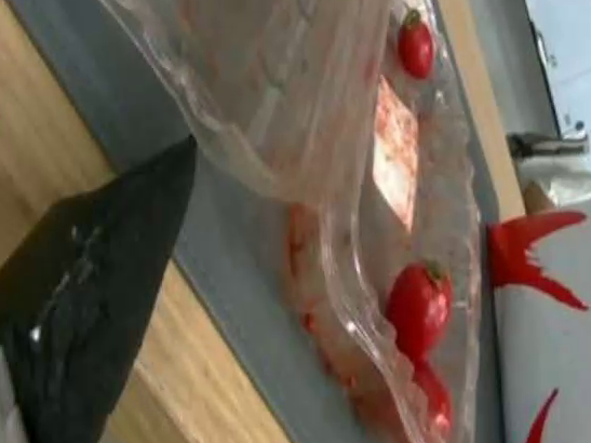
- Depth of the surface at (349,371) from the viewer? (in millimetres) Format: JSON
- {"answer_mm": 166}
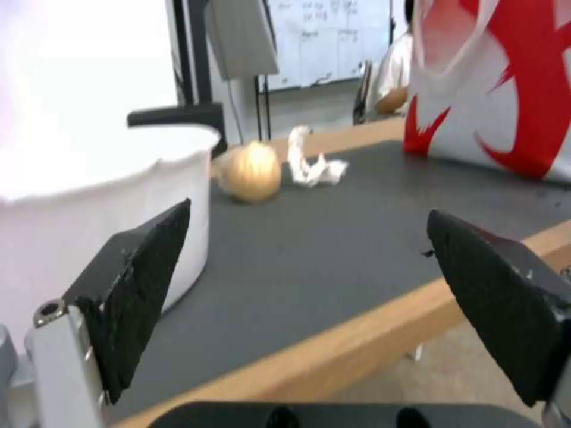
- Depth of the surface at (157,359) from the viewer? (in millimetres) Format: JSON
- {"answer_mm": 186}
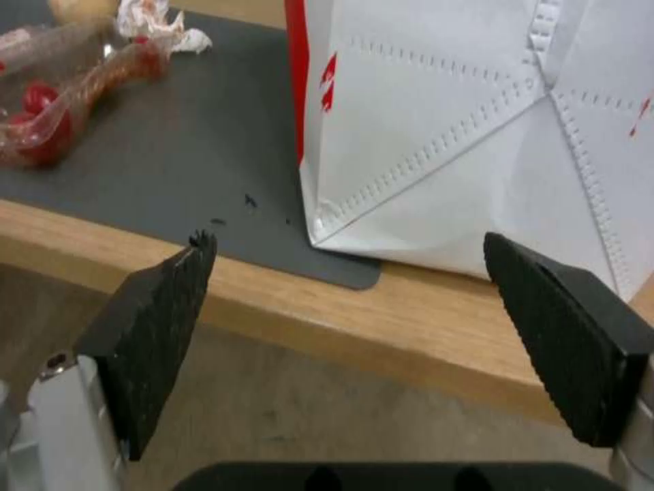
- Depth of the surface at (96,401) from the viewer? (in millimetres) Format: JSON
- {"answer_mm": 66}
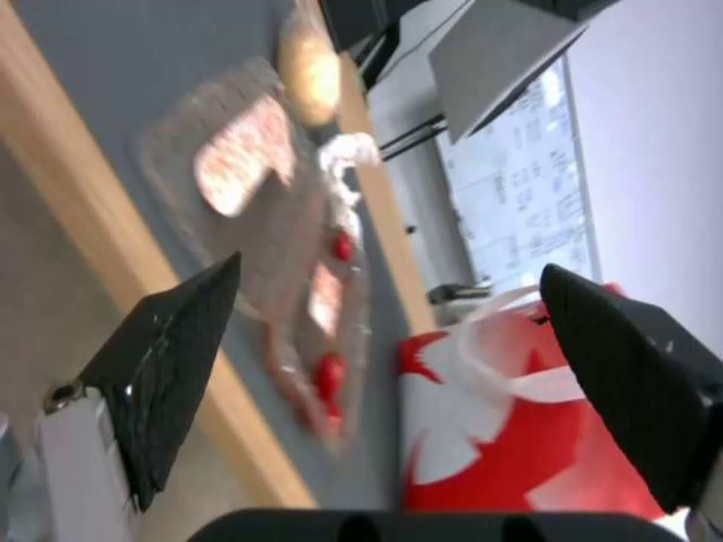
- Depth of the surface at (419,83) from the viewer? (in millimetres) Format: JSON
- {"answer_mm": 2826}
